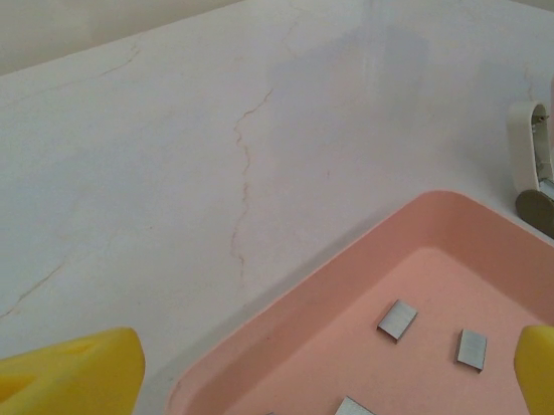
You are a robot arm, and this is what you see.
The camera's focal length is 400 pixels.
### fingertips—the pink tray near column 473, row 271 distance?
6.3 inches.

### Fingertips to the stapler near column 548, row 203, what's the distance?
8.2 inches.

